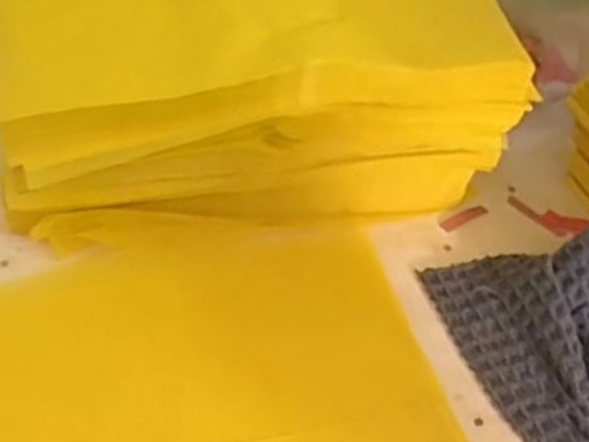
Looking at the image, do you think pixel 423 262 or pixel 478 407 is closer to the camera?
pixel 478 407

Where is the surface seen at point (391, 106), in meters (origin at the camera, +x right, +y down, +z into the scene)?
(0.063, -0.074, 0.506)

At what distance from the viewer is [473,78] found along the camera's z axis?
1.702 feet

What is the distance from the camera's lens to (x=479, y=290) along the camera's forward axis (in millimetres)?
549

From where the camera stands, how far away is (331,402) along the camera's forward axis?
0.454 metres

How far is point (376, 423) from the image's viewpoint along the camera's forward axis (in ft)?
1.470

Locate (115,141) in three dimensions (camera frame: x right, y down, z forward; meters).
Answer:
(-0.114, -0.049, 0.447)

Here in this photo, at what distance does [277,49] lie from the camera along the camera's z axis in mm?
481

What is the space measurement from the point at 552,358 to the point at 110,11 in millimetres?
389

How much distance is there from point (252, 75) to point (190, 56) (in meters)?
0.045

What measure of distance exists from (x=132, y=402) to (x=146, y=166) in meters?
0.165

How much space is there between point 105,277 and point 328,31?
22.7cm

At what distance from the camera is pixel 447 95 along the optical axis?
1.706 feet

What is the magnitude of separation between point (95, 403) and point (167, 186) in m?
0.165

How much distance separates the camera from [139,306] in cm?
48.6

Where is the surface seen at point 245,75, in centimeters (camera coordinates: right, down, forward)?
(-3.3, -8.9, 46.2)

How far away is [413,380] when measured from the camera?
1.566 ft

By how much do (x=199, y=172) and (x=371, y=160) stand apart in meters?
0.133

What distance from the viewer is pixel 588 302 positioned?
0.537 m
